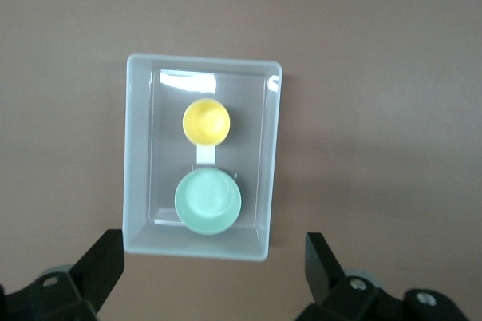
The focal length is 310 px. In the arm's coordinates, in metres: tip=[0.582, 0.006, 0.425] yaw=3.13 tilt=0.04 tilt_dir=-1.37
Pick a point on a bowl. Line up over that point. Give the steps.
Bowl: at (207, 200)
Spot straight below the gripper: (231, 153)
Gap right in the picture ≈ -0.048 m
Gap up in the picture ≈ -0.092 m
Picture right, in the arm's axes = (cos(yaw), sin(yaw)) = (cos(3.13), sin(3.13)) = (-1.000, 0.012)
Picture up, in the arm's axes = (-sin(yaw), cos(yaw)) = (-0.012, -1.000)
Move = gap right · picture right + gap up · picture up = -0.048 · (-1.000, 0.012) + (-0.092) · (-0.012, -1.000) = (0.049, 0.091) m
New position = tip + move = (0.582, 0.006) + (0.049, 0.091) = (0.631, 0.097) m
Distance to move = √(0.049² + 0.091²) = 0.103 m
Lined up before moving (within 0.02 m)? 0.103 ≥ 0.02, so no
